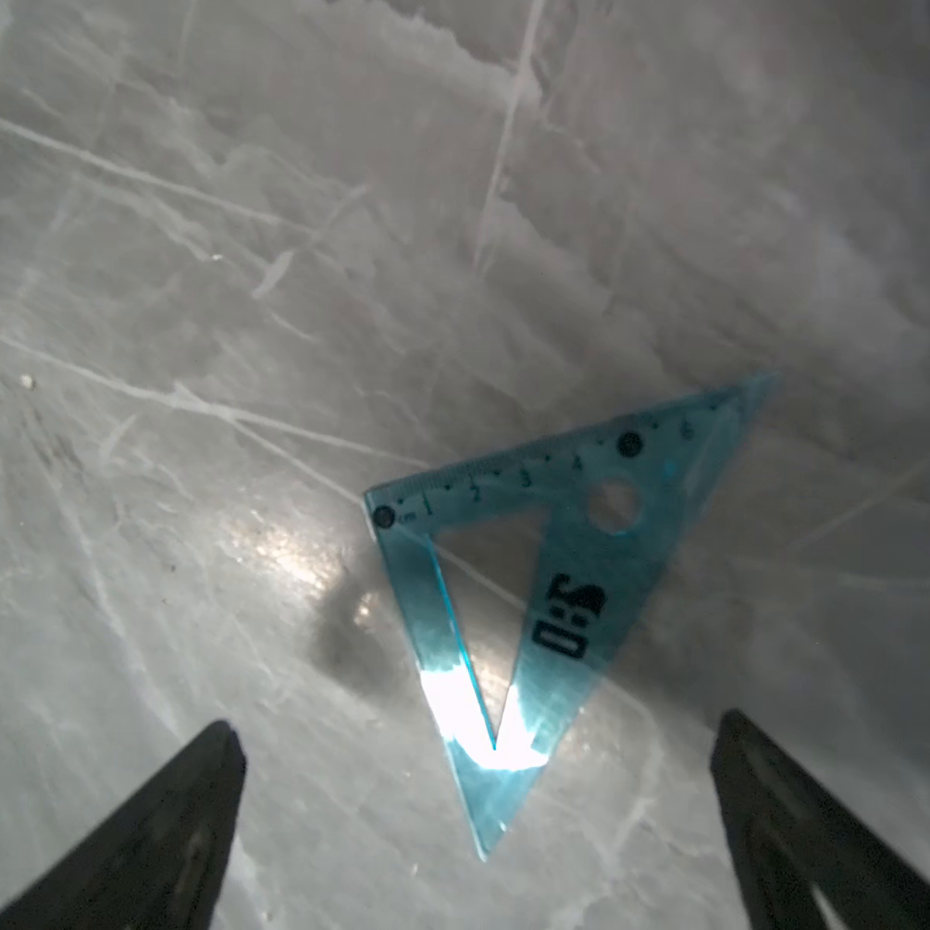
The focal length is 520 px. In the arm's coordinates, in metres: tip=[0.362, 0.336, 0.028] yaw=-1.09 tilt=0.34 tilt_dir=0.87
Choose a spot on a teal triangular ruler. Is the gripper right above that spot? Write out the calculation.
Teal triangular ruler: pixel (508, 579)
Spot straight below the gripper: (475, 702)
Error right in the image ≈ 0.007 m
Error up in the image ≈ 0.026 m
Image right, in the arm's axes = (cos(yaw), sin(yaw)) = (cos(-1.09), sin(-1.09)) = (0.462, -0.887)
Image up, in the arm's axes = (-sin(yaw), cos(yaw)) = (0.887, 0.462)
Move = error right × image right + error up × image up = 0.007 × (0.462, -0.887) + 0.026 × (0.887, 0.462) = (0.026, 0.006) m
Goal = tip + move = (0.362, 0.336) + (0.026, 0.006) = (0.388, 0.342) m
Length of the move = √(0.026² + 0.006²) = 0.027 m
Lined up (within 0.02 m)? 0.027 ≥ 0.02, so no
